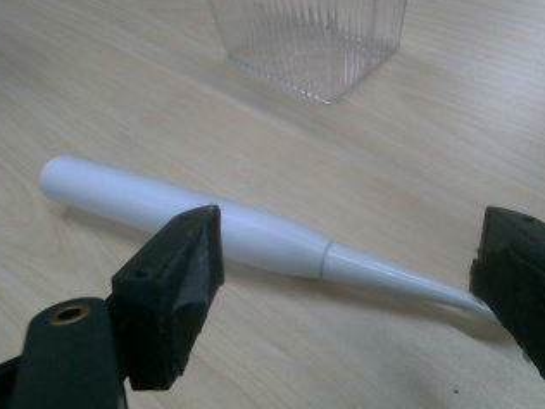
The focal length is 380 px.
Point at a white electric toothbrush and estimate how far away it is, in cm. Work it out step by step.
Position in the image: (268, 242)
Endpoints: (261, 268), (277, 217)
Size in the image = sqrt((277 - 261)^2 + (268 - 217)^2) = 53 px
Real size: about 2.3 cm
Distance = focal length * real size / size in the image = 380 * 2.3 / 53 = 16.5 cm
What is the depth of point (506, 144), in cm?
20.1
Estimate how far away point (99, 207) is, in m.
0.178
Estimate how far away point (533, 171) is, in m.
0.189
